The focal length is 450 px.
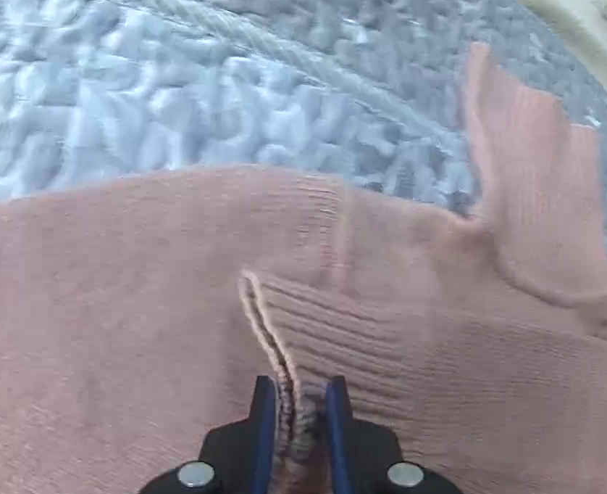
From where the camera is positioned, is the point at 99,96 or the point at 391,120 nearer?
the point at 99,96

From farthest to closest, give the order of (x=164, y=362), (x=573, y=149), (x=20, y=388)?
1. (x=573, y=149)
2. (x=164, y=362)
3. (x=20, y=388)

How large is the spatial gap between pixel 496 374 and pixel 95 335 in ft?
0.647

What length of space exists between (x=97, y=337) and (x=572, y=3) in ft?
1.706

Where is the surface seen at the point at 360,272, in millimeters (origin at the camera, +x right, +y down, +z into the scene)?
(24, 11, 187)

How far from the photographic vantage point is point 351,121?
8.32 inches

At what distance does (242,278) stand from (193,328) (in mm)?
25

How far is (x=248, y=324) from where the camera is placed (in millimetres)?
150

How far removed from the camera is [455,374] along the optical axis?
0.662 ft

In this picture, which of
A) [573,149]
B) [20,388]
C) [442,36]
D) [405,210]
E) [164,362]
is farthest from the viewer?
[573,149]

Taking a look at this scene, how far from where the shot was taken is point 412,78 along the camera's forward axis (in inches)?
9.46

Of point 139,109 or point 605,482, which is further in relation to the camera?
point 605,482

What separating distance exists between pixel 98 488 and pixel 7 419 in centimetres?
3.7

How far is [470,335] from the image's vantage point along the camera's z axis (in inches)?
8.43

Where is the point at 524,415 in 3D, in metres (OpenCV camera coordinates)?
(0.132, 0.097, 0.227)

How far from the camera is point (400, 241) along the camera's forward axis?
0.675 feet

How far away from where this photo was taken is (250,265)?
0.159 meters

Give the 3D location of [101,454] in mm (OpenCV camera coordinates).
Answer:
(-64, 65, 120)

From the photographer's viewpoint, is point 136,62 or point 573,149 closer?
point 136,62

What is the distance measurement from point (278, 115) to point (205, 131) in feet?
0.120

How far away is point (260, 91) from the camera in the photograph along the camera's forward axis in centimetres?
18.5

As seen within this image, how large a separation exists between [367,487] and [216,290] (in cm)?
9.1

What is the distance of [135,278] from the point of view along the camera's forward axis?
5.44 inches
